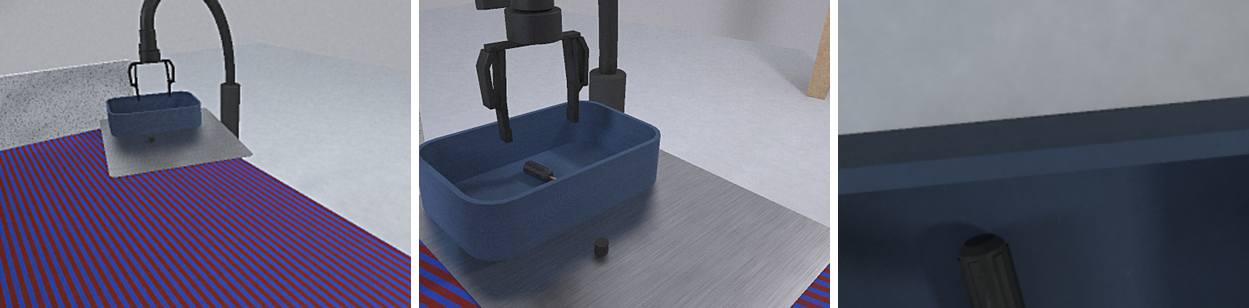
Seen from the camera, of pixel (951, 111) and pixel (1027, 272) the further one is pixel (951, 111).
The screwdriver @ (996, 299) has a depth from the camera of twenty-one centimetres.
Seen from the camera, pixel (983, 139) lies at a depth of eighteen centimetres.
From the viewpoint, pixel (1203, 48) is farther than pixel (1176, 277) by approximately sixty-nine centimetres.
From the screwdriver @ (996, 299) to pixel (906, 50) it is seventy-four centimetres.
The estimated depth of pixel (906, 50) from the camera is eighty-nine centimetres.
